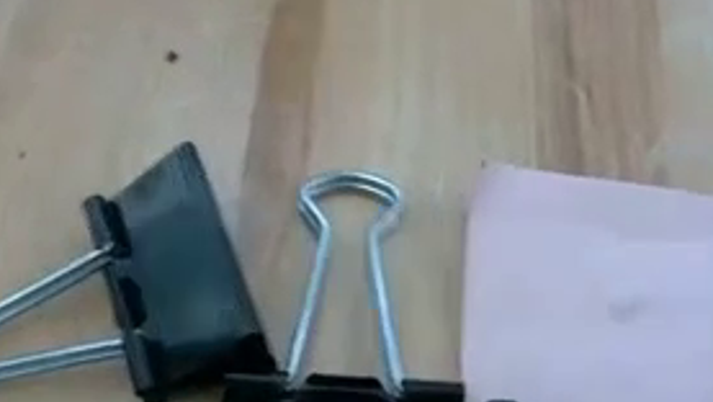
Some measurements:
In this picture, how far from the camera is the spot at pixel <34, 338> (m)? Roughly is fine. 0.11 m
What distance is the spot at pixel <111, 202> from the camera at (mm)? 121 mm
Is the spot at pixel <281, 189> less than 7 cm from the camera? nope
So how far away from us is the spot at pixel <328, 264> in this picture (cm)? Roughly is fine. 13 cm
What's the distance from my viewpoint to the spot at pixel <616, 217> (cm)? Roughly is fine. 13 cm
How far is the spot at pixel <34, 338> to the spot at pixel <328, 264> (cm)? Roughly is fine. 4 cm
